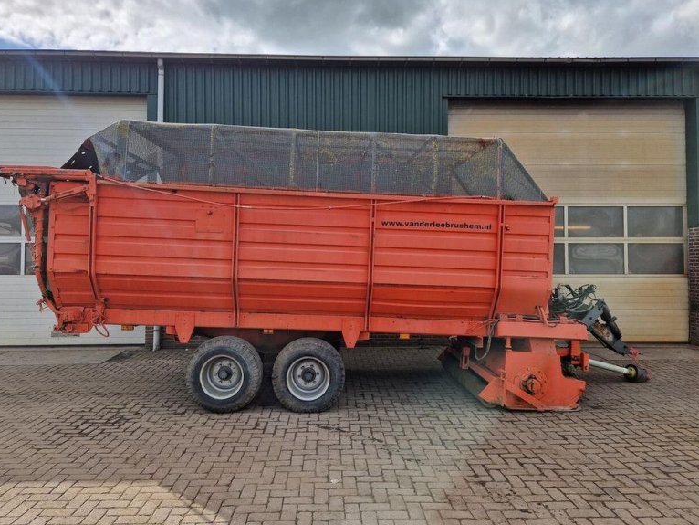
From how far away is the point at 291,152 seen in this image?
5.06m

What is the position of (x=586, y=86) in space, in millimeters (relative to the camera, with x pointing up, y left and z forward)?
(3581, -4808, 8909)

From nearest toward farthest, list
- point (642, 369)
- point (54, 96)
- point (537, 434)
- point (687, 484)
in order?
point (687, 484) → point (537, 434) → point (642, 369) → point (54, 96)

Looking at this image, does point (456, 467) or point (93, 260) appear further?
point (93, 260)

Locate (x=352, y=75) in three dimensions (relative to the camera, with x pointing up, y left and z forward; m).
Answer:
(3.72, -0.06, 8.67)

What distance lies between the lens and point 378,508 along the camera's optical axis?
3.15m

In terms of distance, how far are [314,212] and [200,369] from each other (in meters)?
2.19

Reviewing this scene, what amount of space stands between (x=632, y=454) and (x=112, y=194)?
229 inches

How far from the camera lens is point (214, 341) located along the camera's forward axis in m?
5.00

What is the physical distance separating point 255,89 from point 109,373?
5745 millimetres

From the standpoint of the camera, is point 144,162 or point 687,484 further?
point 144,162

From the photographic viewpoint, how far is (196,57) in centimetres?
830

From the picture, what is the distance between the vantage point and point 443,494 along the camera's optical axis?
3.35 metres

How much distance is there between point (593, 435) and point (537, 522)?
1.94 m

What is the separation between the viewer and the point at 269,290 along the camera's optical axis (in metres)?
4.92

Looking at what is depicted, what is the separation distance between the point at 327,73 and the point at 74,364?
7.00m

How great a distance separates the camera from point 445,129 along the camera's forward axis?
29.0ft

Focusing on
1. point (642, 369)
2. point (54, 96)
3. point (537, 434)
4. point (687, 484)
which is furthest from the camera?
point (54, 96)

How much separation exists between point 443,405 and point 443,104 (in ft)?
19.9

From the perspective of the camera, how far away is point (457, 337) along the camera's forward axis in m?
6.10

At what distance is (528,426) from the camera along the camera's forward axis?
4.69 meters

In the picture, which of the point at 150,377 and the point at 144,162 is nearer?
the point at 144,162

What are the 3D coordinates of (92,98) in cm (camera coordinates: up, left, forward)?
(329, 515, 868)
